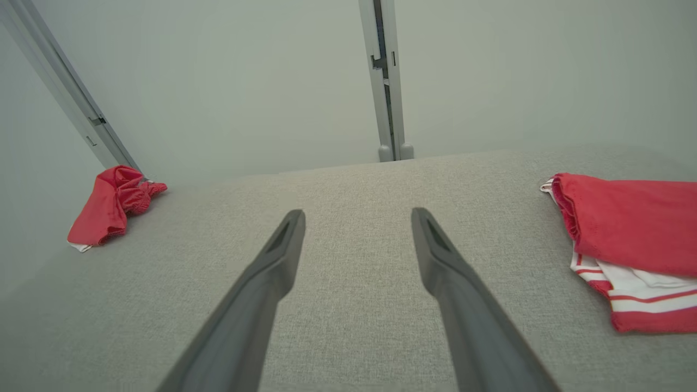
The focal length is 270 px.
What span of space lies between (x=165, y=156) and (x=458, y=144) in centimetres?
106.0

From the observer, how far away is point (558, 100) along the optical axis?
0.693 metres

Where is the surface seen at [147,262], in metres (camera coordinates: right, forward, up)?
(-0.289, 0.381, -0.099)

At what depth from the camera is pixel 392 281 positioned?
274 mm

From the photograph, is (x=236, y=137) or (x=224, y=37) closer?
(x=224, y=37)

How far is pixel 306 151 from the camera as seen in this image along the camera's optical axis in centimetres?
92.2

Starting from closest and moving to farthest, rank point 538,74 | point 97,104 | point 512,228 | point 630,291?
1. point 630,291
2. point 512,228
3. point 538,74
4. point 97,104

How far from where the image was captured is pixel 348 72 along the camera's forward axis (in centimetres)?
75.9

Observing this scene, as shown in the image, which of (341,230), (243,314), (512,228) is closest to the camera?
(243,314)

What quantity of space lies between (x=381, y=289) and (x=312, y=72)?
688mm

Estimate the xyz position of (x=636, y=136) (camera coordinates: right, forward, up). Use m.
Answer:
(0.792, 0.694, 0.160)

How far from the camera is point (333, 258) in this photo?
313 millimetres

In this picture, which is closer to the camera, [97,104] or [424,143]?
[424,143]

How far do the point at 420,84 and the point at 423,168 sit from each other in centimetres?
39.9

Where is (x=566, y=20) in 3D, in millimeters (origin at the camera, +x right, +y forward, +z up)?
(509, 595, 406)

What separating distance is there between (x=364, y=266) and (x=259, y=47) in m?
0.726

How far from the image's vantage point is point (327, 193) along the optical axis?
1.423ft

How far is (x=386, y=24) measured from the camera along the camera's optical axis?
0.681m

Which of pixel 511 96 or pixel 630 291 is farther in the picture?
pixel 511 96

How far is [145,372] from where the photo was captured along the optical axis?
0.829 ft

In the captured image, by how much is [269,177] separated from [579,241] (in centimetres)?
48.0

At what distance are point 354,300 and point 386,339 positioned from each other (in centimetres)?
4.8

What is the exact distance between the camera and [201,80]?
826mm
